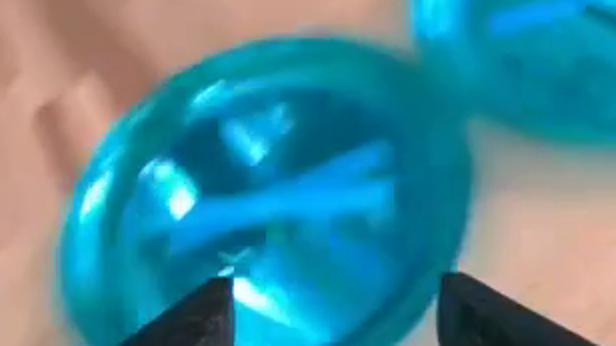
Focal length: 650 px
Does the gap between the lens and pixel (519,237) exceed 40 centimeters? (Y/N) N
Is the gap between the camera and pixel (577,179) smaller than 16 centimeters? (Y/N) N
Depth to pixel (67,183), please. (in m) 0.361 meters
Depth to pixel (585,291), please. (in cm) 19.9 centimeters
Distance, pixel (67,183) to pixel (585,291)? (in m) 0.274 meters
